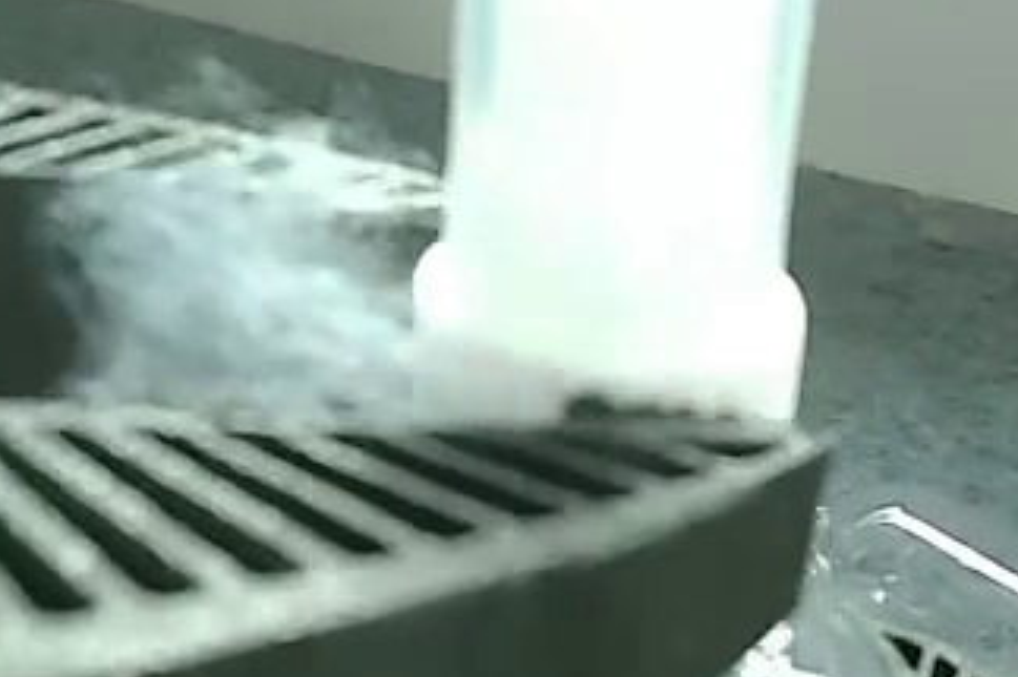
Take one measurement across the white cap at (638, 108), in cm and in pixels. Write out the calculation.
True span ≈ 2.1 cm
Endpoints: (455, 99), (798, 117)
Span in the image = sqrt((798 - 455)^2 + (117 - 99)^2) = 343 px
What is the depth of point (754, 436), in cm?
8.7
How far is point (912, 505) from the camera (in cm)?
34.0
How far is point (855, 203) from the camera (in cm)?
47.3
